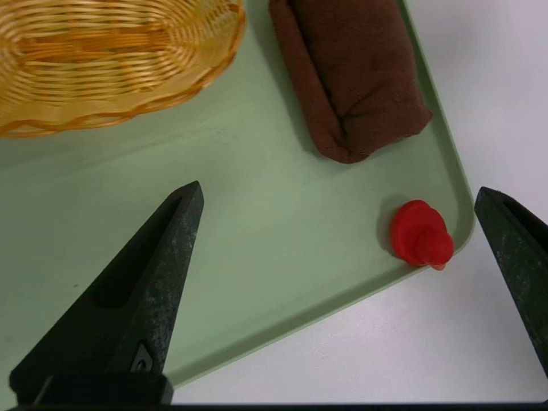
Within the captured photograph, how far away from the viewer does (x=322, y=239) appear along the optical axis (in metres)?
0.28

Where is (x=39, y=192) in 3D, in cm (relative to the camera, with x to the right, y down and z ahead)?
(-14.9, -0.8, 24.9)

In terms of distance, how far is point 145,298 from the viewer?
0.261ft

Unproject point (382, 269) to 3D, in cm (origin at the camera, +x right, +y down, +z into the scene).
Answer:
(8.6, 5.1, 28.3)

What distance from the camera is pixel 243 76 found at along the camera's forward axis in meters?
0.27

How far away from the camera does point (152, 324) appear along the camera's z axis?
0.08 meters

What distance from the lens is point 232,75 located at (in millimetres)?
270

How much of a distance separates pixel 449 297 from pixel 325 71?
8.15 inches

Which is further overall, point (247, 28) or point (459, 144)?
point (459, 144)

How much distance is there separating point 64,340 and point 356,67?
0.21m

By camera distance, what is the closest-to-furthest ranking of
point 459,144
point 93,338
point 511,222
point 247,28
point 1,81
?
point 93,338 → point 511,222 → point 1,81 → point 247,28 → point 459,144

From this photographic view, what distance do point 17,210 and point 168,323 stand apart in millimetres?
206

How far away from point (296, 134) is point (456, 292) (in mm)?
187

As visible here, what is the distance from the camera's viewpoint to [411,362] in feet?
0.94

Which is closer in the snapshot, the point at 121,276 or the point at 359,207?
the point at 121,276

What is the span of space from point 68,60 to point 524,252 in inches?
10.15

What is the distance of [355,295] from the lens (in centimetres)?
27.9

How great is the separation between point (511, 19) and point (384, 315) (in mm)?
286

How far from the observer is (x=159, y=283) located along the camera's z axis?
0.09 m

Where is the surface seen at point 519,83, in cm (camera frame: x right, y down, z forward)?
(22.1, -11.0, 31.0)

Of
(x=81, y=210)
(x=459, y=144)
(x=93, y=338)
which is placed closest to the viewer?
(x=93, y=338)

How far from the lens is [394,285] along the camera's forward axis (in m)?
0.29

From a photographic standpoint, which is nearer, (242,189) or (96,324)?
(96,324)
